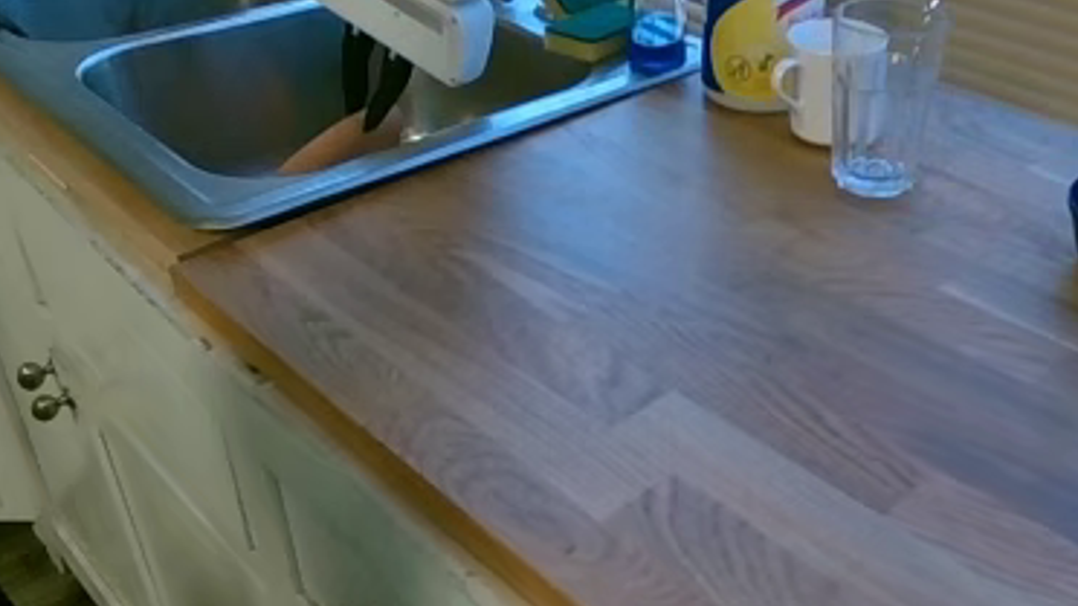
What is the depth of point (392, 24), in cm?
97.8
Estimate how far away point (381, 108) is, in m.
1.04
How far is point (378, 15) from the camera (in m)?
0.98
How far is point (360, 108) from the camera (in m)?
1.06
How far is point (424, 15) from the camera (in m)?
0.96
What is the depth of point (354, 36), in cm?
101.6
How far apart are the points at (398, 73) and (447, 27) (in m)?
0.10
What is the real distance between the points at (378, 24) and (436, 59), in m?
0.07
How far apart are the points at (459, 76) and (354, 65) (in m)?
0.13
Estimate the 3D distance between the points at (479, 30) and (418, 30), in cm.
5.6
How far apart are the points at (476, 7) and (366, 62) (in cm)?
13.9
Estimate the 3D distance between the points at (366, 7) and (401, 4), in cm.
3.9
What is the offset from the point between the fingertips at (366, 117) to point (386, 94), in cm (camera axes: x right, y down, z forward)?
2.7, -1.7, -3.1
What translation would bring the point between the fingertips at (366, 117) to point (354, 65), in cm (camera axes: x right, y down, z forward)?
-0.1, -4.2, -3.4
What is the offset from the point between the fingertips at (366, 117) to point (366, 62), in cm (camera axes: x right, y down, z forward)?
1.1, -4.4, -4.0
